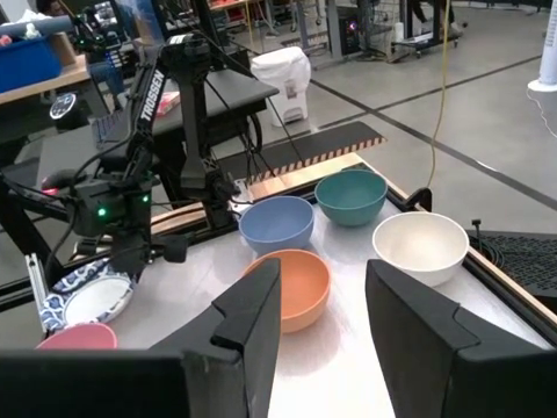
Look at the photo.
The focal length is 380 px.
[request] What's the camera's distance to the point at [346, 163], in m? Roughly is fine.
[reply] 1.00 m
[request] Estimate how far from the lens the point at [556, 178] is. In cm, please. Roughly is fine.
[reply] 236 cm
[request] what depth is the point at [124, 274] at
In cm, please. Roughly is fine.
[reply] 77 cm
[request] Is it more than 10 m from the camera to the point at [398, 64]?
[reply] nope
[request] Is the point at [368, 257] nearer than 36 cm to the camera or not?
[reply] nope
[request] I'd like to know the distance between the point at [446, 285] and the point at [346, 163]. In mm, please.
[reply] 475 mm
